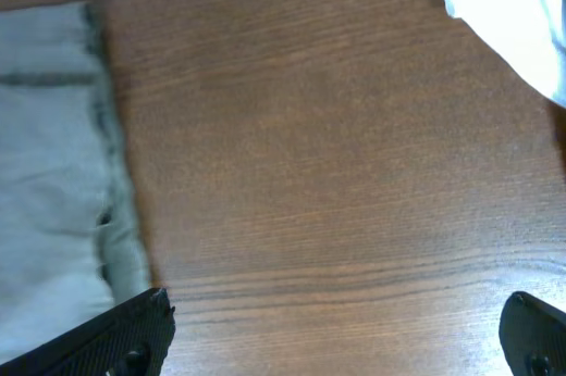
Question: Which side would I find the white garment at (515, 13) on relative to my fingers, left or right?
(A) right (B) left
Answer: (A) right

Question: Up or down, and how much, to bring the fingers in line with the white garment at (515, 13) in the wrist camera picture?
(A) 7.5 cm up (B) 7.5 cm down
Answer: (A) 7.5 cm up

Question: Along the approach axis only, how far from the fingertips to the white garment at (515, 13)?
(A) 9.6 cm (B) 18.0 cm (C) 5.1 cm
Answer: (B) 18.0 cm

